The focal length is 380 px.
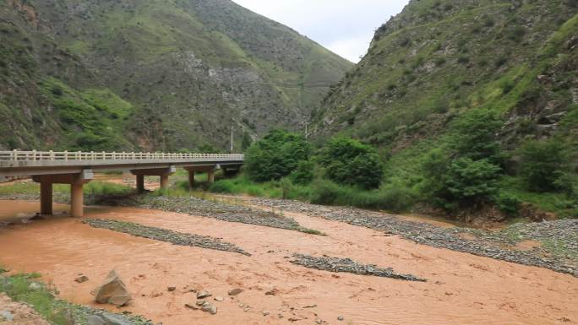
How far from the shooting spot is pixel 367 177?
136ft

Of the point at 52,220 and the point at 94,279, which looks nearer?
the point at 94,279

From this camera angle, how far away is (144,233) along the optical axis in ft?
73.7

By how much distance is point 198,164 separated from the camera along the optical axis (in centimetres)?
5303

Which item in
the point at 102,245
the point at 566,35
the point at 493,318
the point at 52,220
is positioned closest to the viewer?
the point at 493,318

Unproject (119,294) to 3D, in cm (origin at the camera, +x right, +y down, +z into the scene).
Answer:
(-513, 399, 1145)

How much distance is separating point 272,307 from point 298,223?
53.4ft

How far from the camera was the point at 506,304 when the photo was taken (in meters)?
13.5

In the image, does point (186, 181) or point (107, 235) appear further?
point (186, 181)

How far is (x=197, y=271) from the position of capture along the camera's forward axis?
50.8 ft

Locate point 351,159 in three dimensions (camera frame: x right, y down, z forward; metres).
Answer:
(7.19, -0.39, 43.75)

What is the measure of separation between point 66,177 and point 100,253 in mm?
14126

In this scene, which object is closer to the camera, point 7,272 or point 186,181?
point 7,272

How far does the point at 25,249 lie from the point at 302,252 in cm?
1372

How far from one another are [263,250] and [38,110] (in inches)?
3059

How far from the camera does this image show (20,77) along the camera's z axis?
79875 millimetres

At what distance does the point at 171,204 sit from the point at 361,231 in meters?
18.7

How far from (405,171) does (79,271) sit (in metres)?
34.3

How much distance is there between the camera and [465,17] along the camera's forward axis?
242ft

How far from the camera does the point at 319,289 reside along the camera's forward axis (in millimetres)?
13883

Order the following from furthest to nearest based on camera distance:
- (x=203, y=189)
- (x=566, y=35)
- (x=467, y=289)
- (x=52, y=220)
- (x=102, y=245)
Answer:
(x=203, y=189) → (x=566, y=35) → (x=52, y=220) → (x=102, y=245) → (x=467, y=289)

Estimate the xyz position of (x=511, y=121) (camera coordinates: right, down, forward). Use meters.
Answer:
(22.12, -4.11, 37.56)

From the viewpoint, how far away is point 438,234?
81.4 feet
